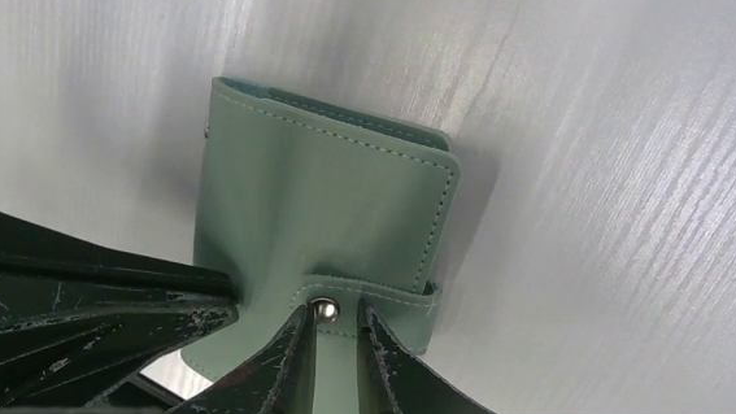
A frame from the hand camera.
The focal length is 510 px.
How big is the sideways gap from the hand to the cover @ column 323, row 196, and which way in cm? 0.3 centimetres to the left
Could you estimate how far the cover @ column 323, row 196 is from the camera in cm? 14.2 centimetres
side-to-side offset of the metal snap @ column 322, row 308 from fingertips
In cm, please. 0.4 centimetres to the left
